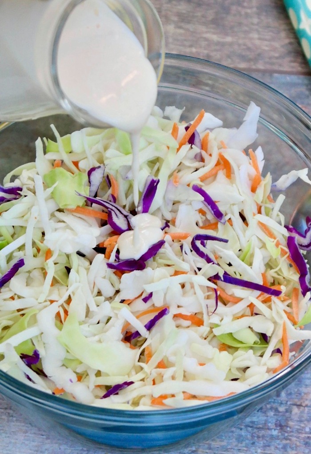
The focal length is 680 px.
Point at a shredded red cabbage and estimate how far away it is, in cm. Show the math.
Pixel: (248, 285)
Endpoints: (214, 276), (281, 294)
Size in the image = √((281 − 214)² + (294 − 276)²) = 69 px
True size ≈ 4.6 cm
Distance = focal length × true size ÷ size in the image = 680 × 4.6 ÷ 69 = 45.3 cm
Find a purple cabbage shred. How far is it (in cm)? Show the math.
Pixel: (209, 204)
Endpoints: (194, 184), (225, 223)
Size in the image = √((225 − 194)² + (223 − 184)²) = 50 px
True size ≈ 3.4 cm
Distance = focal length × true size ÷ size in the image = 680 × 3.4 ÷ 50 = 46.2 cm
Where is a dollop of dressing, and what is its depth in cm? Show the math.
Pixel: (140, 236)
Endpoints: (120, 258), (157, 217)
Size in the image = √((157 − 120)² + (258 − 217)²) = 55 px
True size ≈ 3.7 cm
Distance = focal length × true size ÷ size in the image = 680 × 3.7 ÷ 55 = 45.7 cm
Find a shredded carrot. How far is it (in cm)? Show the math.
Pixel: (284, 350)
Endpoints: (281, 370), (285, 322)
Size in the image = √((285 − 281)² + (370 − 322)²) = 48 px
True size ≈ 3.1 cm
Distance = focal length × true size ÷ size in the image = 680 × 3.1 ÷ 48 = 43.9 cm
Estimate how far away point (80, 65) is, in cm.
39.5
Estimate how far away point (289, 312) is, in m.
0.46
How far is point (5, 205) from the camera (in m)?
0.48
